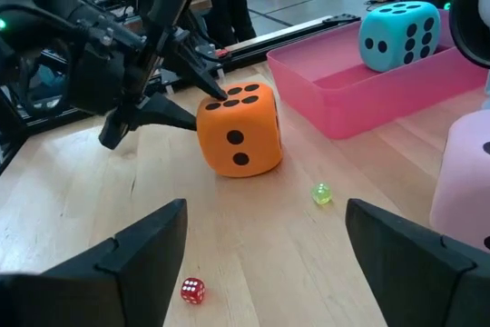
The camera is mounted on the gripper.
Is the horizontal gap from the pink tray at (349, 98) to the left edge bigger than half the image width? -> yes
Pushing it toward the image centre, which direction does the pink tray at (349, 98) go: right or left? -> left
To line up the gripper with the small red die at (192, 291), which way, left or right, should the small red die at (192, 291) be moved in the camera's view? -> right
